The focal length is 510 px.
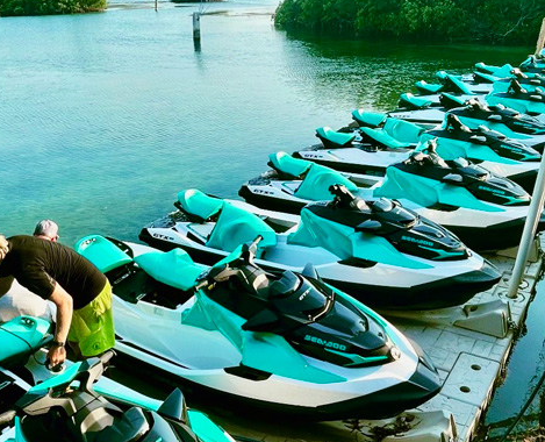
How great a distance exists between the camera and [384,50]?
31.8 meters

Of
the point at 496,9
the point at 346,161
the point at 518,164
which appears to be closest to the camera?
the point at 518,164

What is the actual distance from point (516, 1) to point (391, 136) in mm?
29703

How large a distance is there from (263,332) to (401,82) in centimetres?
1933

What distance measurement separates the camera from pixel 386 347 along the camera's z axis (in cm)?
333

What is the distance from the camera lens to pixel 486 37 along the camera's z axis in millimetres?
35521

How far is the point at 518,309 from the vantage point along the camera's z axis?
196 inches

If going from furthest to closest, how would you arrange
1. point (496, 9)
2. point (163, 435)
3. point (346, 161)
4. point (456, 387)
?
point (496, 9) → point (346, 161) → point (456, 387) → point (163, 435)

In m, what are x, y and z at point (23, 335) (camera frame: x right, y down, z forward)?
(-1.85, 0.85, 3.64)

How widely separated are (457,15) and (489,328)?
36.1 m

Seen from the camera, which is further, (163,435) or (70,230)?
(70,230)

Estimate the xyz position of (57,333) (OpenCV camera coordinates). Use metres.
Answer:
(-1.39, 0.73, 3.17)

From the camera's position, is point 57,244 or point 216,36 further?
point 216,36

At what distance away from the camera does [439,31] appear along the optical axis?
3681 cm

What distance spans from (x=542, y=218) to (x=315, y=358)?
411 centimetres

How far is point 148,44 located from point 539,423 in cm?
3466

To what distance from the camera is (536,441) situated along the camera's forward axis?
4.03 meters

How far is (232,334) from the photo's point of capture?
3.53 m

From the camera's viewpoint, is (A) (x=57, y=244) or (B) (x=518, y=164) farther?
(B) (x=518, y=164)

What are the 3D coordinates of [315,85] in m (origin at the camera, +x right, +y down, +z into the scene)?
(1.61, -5.09, 20.47)

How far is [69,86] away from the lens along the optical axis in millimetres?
20373

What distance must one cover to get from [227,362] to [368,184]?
17.4ft

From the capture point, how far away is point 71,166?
11.3m
